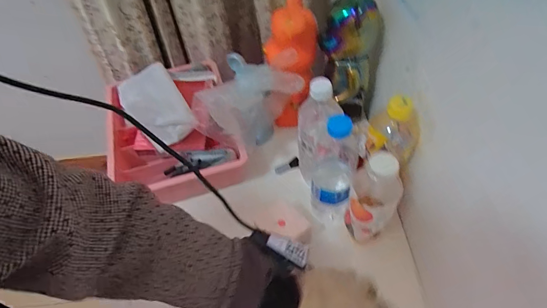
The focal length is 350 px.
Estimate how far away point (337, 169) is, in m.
0.51
